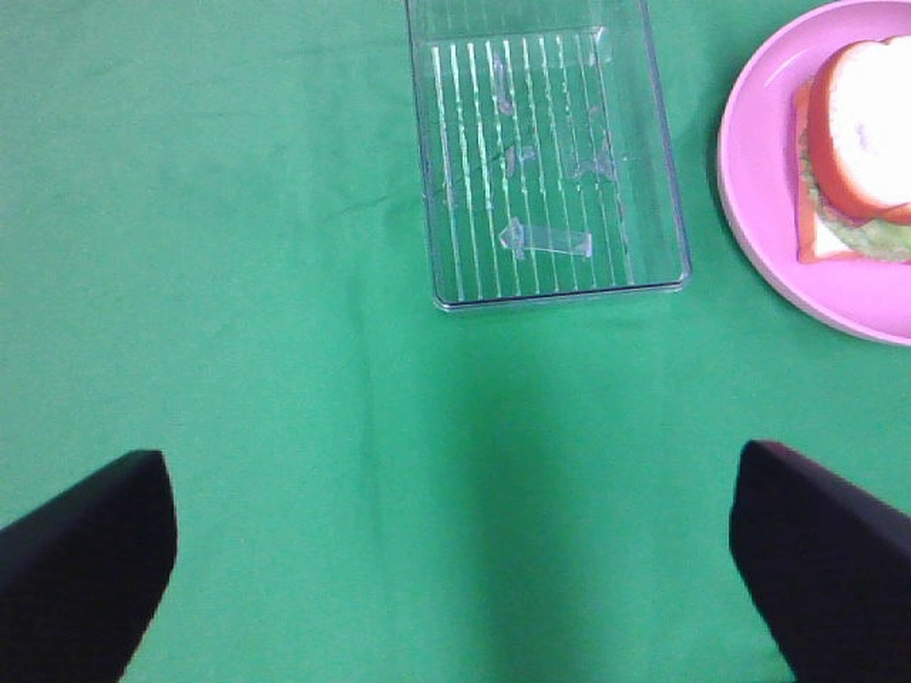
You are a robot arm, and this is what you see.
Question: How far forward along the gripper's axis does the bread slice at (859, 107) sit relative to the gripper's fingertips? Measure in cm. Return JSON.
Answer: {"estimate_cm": 28.2}

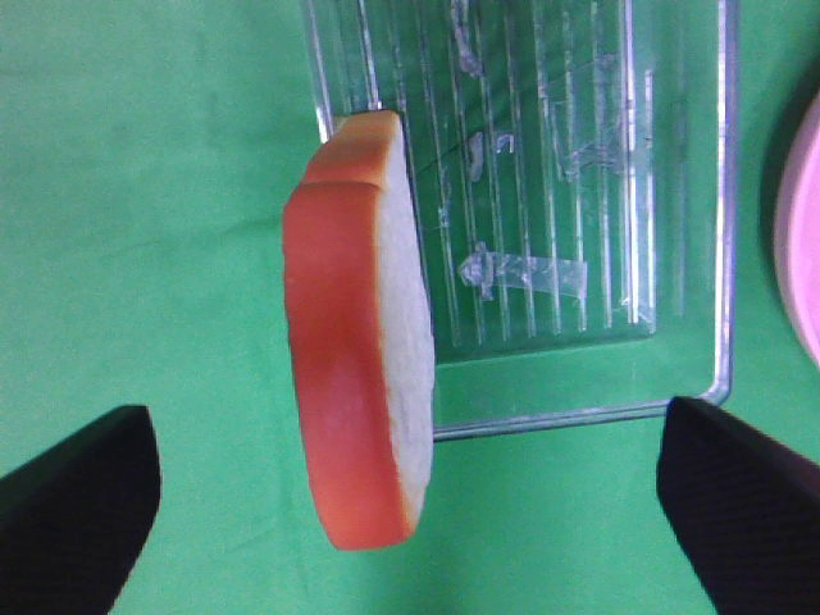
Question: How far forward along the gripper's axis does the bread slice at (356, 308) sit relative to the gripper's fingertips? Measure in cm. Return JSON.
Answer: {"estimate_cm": 1.7}

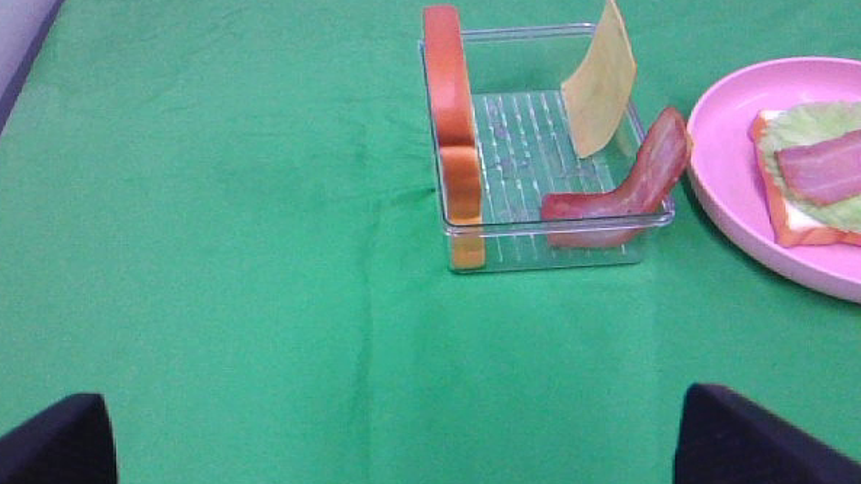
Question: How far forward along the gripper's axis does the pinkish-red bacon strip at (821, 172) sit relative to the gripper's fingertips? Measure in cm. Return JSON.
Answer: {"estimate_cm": 32.8}

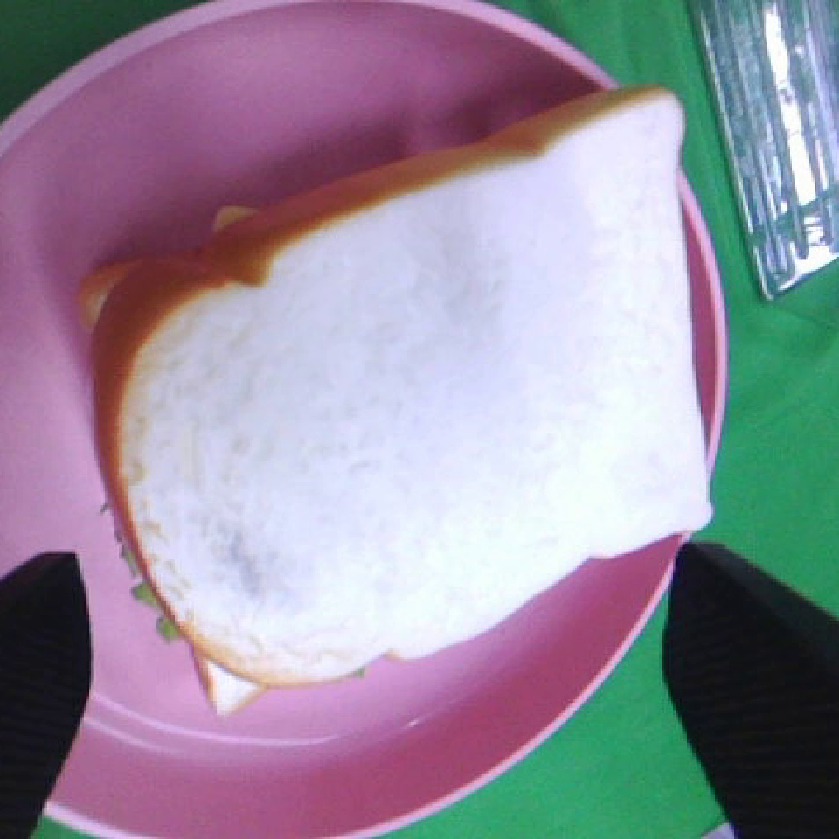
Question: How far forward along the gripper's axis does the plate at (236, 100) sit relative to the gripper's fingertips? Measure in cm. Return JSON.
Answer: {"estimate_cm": 9.0}

